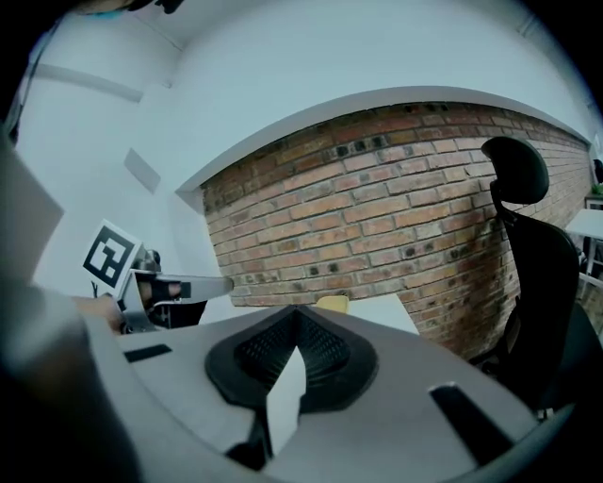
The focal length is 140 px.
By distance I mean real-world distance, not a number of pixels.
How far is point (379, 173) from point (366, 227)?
0.654 feet

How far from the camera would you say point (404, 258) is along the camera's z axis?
447 mm

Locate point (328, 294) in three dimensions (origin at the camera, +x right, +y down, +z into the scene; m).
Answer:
(0.112, 0.223, 0.546)

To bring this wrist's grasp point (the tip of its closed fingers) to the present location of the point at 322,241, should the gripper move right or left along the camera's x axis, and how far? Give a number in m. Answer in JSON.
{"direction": "right", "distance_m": 0.090}

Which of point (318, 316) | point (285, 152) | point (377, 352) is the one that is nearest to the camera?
point (377, 352)

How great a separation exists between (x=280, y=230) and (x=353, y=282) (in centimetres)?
35.1

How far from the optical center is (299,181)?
0.518m

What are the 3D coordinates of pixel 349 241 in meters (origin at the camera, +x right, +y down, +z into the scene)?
(0.175, 0.009, 0.498)

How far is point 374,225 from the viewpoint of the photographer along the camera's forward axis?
0.464 m

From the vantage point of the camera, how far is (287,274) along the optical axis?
1.916ft

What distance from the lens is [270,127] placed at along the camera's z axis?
38.3cm

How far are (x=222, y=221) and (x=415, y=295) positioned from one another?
2.974ft

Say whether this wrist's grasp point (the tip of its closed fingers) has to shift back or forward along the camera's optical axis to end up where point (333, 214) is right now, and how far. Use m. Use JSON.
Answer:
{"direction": "forward", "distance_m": 0.394}

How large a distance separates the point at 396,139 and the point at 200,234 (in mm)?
958

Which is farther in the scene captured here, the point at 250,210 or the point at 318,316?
the point at 250,210

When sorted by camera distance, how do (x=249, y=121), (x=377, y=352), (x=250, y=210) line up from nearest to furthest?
(x=377, y=352)
(x=249, y=121)
(x=250, y=210)

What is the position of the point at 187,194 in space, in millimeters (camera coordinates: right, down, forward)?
(-581, -230, 607)

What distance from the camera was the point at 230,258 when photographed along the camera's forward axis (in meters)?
0.665

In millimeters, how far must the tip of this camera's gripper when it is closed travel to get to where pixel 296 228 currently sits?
450

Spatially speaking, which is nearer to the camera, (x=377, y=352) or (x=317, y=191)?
(x=377, y=352)

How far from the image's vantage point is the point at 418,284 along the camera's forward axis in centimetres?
43.7

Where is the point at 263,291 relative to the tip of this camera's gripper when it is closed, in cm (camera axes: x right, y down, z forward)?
(-16.7, 18.9, 52.7)

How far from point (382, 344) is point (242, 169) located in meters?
0.704

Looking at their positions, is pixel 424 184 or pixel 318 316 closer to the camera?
pixel 318 316

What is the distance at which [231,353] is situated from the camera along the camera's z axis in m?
0.047

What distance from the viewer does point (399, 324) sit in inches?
12.70

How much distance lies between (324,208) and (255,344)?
48.7 centimetres
